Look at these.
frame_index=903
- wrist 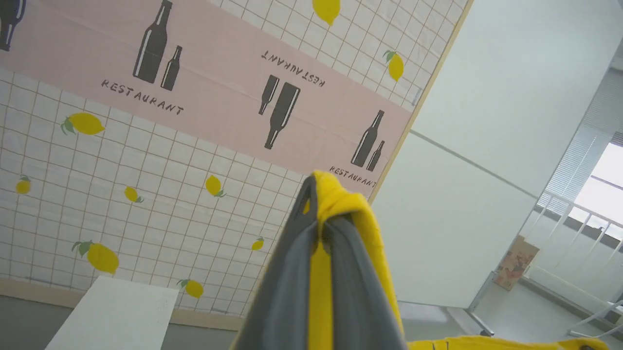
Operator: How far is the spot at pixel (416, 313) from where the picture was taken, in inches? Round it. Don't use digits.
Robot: Fifty-two inches.
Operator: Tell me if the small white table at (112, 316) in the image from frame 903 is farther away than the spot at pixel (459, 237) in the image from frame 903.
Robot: No.
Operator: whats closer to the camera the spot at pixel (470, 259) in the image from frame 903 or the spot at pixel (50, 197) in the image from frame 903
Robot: The spot at pixel (50, 197) in the image from frame 903.
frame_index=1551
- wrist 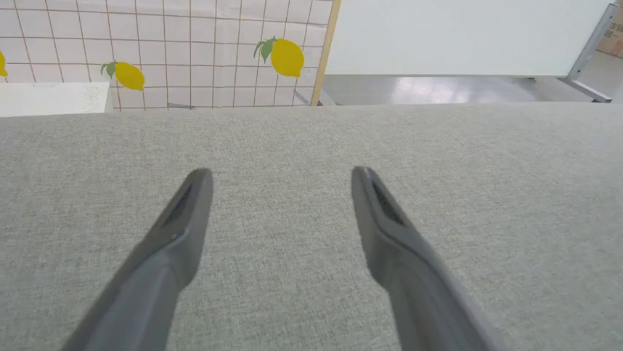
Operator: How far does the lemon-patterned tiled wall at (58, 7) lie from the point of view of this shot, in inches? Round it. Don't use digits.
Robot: Twenty-two inches.
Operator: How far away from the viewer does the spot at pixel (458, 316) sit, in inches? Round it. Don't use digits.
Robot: Three inches.
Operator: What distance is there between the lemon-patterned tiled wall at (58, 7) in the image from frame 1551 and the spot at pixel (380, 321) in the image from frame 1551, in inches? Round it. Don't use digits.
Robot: Twenty-eight inches.
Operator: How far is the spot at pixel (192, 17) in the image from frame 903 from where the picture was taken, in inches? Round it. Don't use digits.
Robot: Twenty inches.
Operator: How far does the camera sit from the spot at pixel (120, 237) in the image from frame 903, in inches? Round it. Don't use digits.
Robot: Twenty-four inches.
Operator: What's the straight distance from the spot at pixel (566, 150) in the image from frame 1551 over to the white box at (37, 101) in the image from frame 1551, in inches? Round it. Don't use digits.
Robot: Thirty inches.
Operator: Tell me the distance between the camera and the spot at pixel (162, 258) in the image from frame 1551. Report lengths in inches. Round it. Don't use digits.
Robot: Three inches.
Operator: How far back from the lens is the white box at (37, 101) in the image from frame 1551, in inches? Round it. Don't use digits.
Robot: Twenty-three inches.
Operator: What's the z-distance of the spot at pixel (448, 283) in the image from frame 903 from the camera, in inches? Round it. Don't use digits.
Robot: Fifty-one inches.
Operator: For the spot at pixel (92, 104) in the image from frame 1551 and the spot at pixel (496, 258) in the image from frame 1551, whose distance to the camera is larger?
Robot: The spot at pixel (92, 104) in the image from frame 1551.
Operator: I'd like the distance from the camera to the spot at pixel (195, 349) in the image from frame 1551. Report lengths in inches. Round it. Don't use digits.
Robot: Five inches.
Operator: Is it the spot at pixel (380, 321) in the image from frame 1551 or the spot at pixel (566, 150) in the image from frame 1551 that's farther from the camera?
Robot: The spot at pixel (566, 150) in the image from frame 1551.
